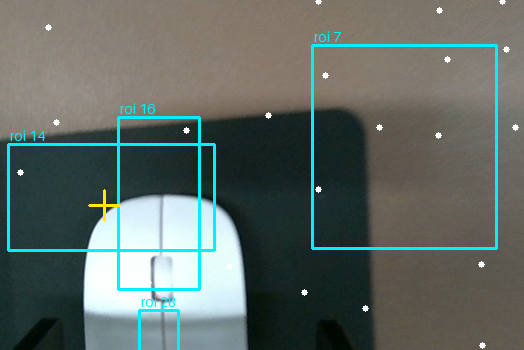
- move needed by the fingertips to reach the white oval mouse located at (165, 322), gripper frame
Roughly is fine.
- Left 8 mm, up 13 mm and back 10 mm
